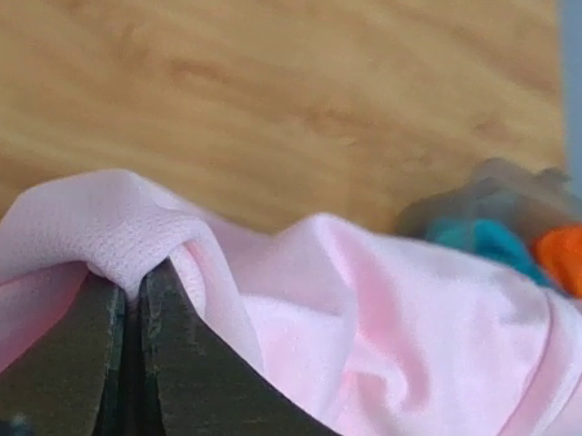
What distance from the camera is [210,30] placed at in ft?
1.84

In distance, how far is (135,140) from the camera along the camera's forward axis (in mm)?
501

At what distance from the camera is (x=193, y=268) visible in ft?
0.45

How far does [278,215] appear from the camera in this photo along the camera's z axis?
0.59 metres

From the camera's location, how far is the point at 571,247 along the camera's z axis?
75.3 centimetres

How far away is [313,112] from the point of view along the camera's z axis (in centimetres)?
63.5

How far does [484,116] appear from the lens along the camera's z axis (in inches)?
32.72

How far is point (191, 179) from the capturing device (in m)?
0.53

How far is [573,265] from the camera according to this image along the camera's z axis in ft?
2.46
